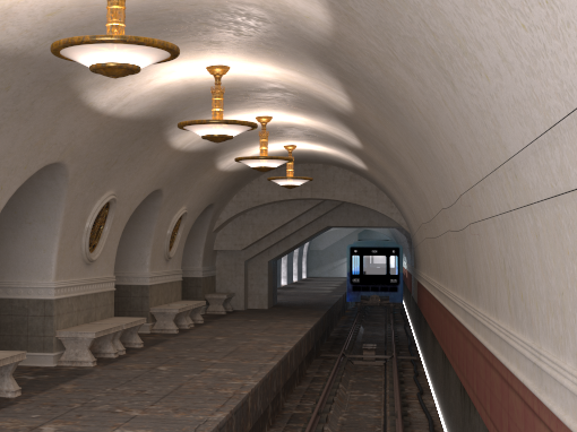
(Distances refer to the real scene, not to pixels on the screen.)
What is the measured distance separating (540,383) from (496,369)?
7.68ft

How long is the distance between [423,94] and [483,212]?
926mm

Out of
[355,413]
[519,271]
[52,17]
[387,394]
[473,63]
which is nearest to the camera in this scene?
[473,63]

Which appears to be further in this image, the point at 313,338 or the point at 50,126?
the point at 313,338

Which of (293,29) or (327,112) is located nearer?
(293,29)

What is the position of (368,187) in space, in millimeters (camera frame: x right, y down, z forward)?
(2082, -767, 26658)

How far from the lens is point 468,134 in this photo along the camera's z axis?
6.26 metres

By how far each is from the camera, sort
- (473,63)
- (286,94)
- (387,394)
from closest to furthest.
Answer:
(473,63), (286,94), (387,394)

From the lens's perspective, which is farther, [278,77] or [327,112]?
[327,112]

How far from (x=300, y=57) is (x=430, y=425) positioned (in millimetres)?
7388

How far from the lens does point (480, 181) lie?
252 inches

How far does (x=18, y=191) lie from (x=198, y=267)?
1255cm

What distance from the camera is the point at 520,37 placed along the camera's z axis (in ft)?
12.0

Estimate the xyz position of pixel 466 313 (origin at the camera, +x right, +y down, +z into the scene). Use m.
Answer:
(1.76, 0.97, 10.25)

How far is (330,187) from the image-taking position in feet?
87.8

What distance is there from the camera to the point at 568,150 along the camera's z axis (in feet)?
12.1

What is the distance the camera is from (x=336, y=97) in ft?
41.5

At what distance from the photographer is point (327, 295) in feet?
125

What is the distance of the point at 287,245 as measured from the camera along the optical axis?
2928 centimetres

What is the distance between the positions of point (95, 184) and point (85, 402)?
472 cm

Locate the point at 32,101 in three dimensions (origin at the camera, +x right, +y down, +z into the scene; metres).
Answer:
(-2.81, -1.26, 10.78)

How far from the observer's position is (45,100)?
11.0 meters

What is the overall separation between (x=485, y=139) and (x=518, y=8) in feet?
7.37
